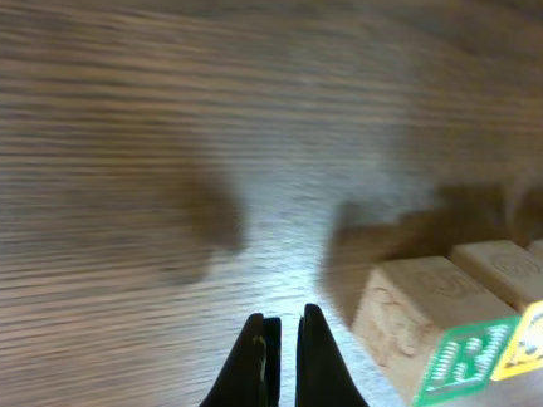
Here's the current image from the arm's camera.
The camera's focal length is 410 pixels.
1. Can the hand, opened 0.02 m, get around the cube near [433, 327]? Yes or no?
no
2. Checking: how far is the cube near [433, 327] from my camera right now (m)?
0.103 m
